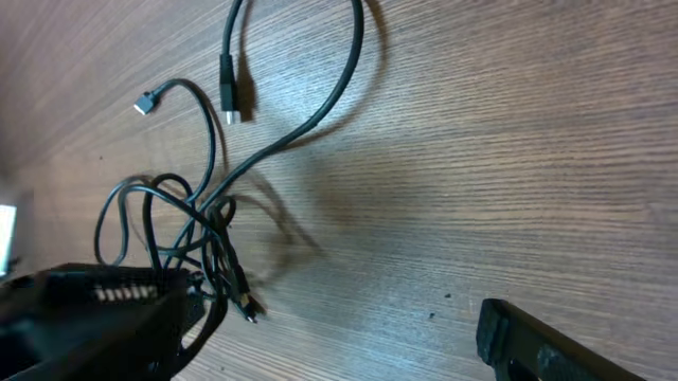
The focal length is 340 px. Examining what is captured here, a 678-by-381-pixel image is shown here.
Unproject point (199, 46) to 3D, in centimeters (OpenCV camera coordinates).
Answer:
(-11.3, -12.0, 28.5)

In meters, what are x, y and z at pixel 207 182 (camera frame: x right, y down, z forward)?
(-0.117, -0.006, 0.313)

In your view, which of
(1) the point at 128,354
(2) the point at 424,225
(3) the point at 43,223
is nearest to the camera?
(1) the point at 128,354

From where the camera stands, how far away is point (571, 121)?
15.3cm

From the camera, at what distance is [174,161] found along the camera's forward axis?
1.123ft

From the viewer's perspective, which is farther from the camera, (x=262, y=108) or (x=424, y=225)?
(x=262, y=108)

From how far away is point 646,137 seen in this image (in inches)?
5.52

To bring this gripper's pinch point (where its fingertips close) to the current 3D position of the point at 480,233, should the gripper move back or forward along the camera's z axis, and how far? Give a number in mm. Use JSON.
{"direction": "forward", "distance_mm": 92}

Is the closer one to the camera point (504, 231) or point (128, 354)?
point (128, 354)

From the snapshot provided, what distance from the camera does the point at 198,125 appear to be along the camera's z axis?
0.308 meters

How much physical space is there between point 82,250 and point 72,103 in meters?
0.244

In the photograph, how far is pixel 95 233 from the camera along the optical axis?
491 millimetres

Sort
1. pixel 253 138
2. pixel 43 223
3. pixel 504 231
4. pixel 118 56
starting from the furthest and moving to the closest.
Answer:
pixel 43 223, pixel 118 56, pixel 253 138, pixel 504 231

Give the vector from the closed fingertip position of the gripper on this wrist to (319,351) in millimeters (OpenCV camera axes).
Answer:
(-13, 99, 187)

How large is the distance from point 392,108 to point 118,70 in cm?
32.6

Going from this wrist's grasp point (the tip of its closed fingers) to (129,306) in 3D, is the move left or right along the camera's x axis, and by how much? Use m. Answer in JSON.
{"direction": "left", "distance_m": 0.113}

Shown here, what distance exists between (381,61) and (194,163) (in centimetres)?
21.0

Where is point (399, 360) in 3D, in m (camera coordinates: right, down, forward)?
(0.045, 0.118, 0.237)

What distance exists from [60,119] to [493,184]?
0.573 metres

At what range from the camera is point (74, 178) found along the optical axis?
504 millimetres

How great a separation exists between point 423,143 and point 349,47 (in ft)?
0.244

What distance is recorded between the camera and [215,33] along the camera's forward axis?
0.271 metres

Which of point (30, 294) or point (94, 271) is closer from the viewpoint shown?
point (30, 294)

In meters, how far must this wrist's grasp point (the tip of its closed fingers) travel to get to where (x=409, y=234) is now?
0.126

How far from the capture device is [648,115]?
138mm

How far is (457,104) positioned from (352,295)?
0.489ft

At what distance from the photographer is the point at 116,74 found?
0.373m
